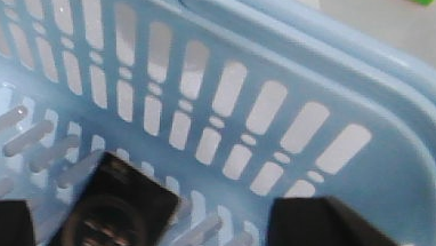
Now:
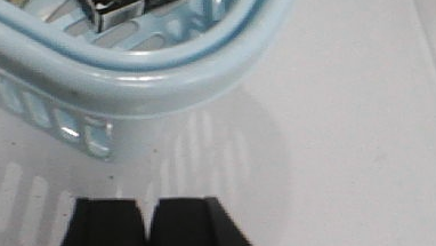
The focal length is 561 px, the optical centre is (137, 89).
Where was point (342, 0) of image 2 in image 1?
hidden
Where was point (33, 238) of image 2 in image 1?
out of view
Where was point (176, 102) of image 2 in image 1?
out of view
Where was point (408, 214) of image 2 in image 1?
out of view
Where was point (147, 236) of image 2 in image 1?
on the gripper
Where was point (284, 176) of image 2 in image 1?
out of view
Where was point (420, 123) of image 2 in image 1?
out of view
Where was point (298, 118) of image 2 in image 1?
out of view
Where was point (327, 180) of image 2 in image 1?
out of view
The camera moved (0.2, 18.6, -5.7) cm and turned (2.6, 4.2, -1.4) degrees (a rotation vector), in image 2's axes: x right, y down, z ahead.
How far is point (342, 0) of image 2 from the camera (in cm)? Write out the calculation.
Match in image 1: hidden, so can't triangulate
Depth ≈ 43.2 cm
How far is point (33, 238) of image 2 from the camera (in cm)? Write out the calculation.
Match in image 1: out of view, so can't triangulate
Depth ≈ 34.0 cm
